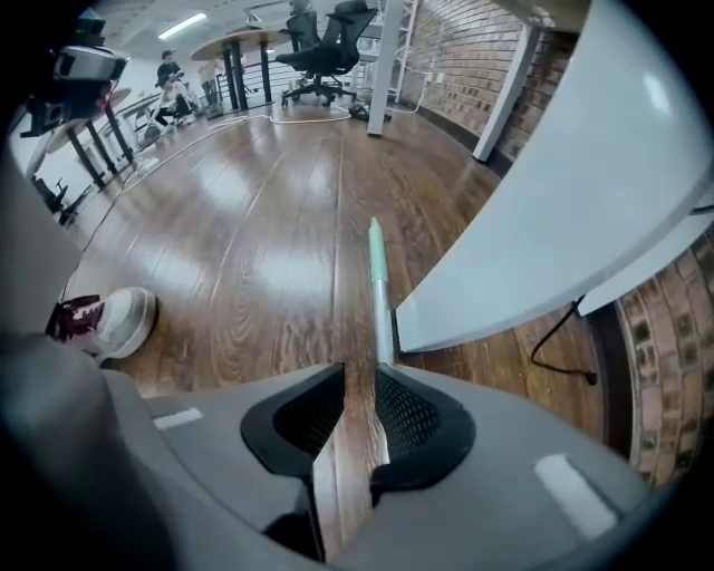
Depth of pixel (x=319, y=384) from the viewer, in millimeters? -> 79 millimeters
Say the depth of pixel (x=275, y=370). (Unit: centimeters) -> 15.5 centimeters
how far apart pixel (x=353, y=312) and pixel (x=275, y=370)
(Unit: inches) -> 4.3 inches
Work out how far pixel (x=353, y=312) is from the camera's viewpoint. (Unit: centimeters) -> 19.6 centimeters
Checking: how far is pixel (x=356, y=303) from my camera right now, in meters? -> 0.202 meters
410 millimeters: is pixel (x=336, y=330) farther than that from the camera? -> no
